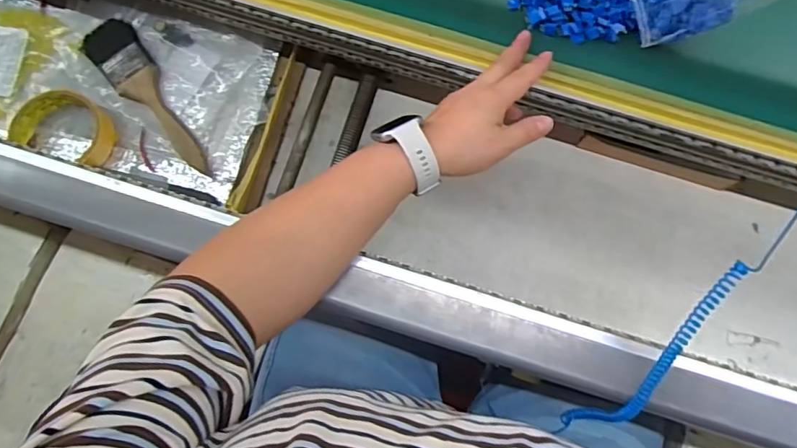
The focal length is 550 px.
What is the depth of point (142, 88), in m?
0.546
